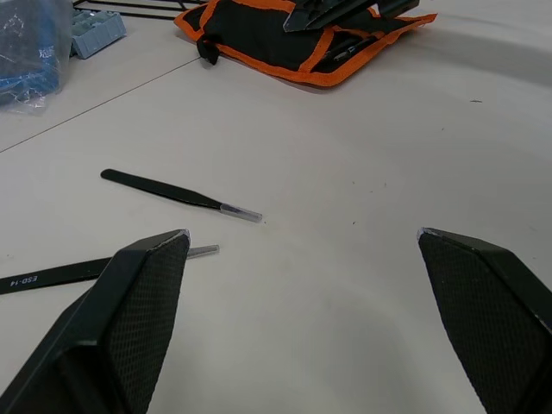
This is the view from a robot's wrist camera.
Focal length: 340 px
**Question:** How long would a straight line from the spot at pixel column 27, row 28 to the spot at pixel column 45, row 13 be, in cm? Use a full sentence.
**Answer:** Between the spot at pixel column 27, row 28 and the spot at pixel column 45, row 13, the distance is 2.3 cm.

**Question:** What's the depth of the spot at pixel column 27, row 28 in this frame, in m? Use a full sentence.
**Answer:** The depth of the spot at pixel column 27, row 28 is 0.320 m.

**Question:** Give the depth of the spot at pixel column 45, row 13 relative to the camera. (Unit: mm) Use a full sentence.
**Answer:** In this image, the depth of the spot at pixel column 45, row 13 is roughly 326 mm.

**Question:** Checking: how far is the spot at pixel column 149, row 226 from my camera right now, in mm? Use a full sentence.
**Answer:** Measured from the camera, the spot at pixel column 149, row 226 is 200 mm away.

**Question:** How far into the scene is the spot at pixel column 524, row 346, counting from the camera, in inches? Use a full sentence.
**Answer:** The z-distance from the camera to the spot at pixel column 524, row 346 is 2.4 in.

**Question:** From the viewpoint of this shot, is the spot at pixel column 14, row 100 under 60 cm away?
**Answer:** yes

